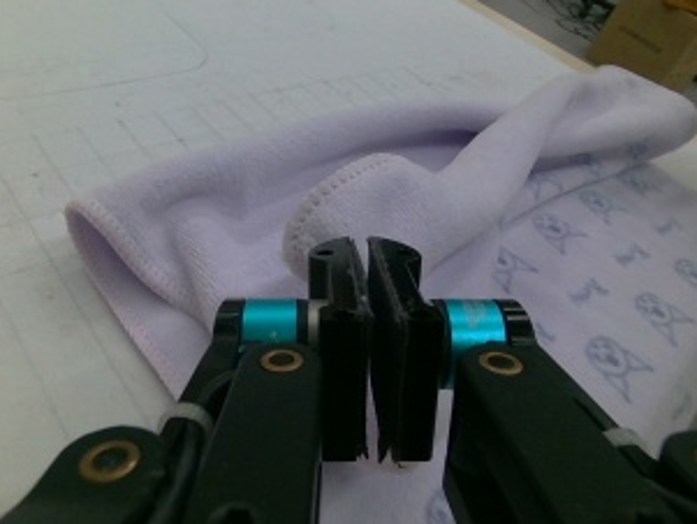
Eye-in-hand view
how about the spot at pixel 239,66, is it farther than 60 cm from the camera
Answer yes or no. No.
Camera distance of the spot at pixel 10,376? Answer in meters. Roughly 0.140 m.
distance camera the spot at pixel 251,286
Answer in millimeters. Roughly 176 mm.
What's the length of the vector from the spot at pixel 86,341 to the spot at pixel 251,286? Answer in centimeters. Roughly 5.6 cm.
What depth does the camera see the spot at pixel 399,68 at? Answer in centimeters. Roughly 36.9 cm.
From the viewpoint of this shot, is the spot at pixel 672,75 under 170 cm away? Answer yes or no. No.
